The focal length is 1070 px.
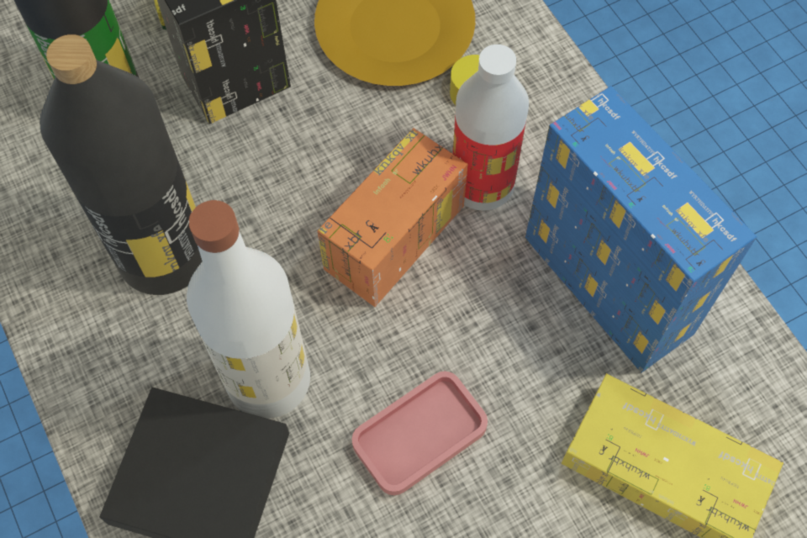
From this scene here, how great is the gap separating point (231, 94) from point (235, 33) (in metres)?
0.087

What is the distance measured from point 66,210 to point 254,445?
31.5 centimetres

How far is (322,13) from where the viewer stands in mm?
1121

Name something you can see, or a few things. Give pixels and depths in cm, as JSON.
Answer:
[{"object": "tray", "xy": [419, 433], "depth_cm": 93.7}]

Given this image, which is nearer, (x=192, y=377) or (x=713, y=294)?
(x=713, y=294)

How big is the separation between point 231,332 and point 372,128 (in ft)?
1.207

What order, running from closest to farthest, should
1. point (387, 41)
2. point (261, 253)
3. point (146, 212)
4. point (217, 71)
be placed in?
point (261, 253)
point (146, 212)
point (217, 71)
point (387, 41)

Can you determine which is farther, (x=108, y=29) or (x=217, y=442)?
(x=108, y=29)

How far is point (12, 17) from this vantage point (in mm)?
1137

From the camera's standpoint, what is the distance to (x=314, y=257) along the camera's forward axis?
1014 mm

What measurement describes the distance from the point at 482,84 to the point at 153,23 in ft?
1.395

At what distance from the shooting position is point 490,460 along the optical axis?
0.929 meters

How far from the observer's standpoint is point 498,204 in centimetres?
103.2

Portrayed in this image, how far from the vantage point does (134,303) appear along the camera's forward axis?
0.994 metres

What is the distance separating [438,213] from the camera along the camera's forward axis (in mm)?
981

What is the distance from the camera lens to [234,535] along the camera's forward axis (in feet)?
2.861

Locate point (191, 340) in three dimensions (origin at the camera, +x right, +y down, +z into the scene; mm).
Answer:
(-194, 65, 979)

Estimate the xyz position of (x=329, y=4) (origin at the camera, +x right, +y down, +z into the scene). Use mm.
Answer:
(-78, -278, 1127)
